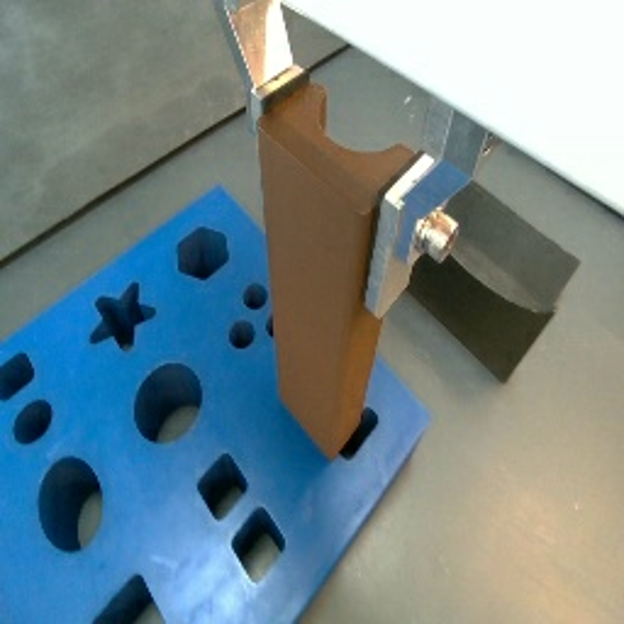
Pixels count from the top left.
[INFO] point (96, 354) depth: 25.6 cm.
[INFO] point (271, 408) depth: 24.3 cm.
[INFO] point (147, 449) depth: 22.9 cm.
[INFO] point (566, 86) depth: 6.1 cm.
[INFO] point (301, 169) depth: 12.3 cm.
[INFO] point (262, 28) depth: 12.8 cm.
